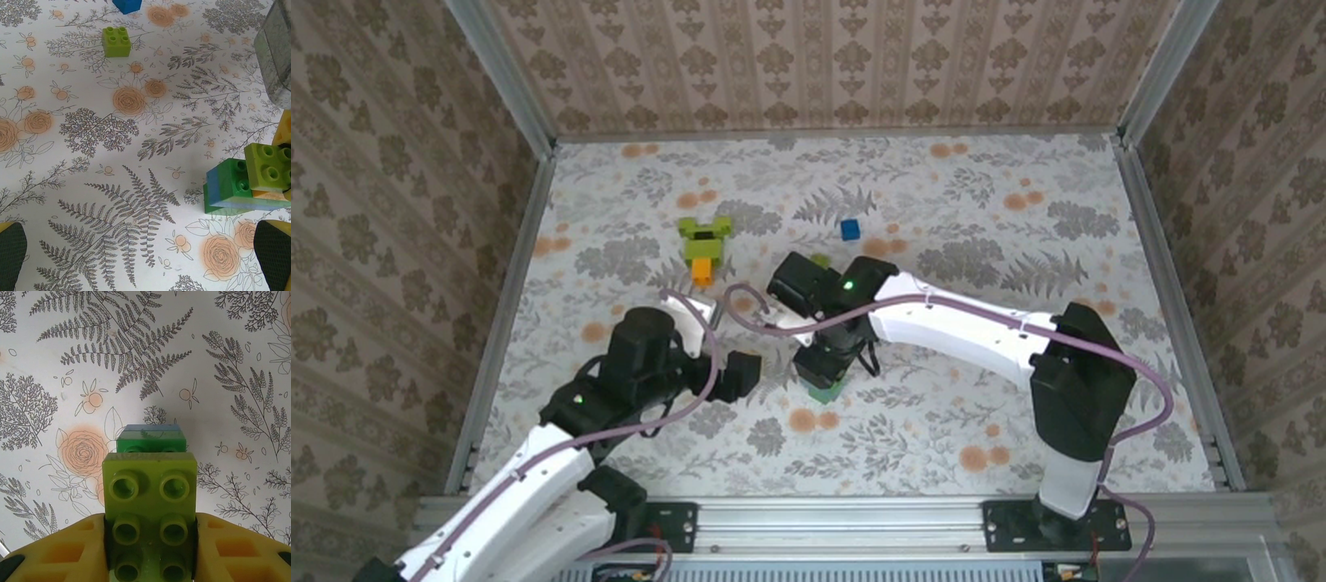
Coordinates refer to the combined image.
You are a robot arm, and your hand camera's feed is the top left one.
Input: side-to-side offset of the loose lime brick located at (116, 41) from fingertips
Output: Looks like 26 millimetres left.
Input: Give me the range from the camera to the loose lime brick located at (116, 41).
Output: I'd say 298 millimetres.
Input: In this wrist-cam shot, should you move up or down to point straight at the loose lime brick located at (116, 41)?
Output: Shift up.
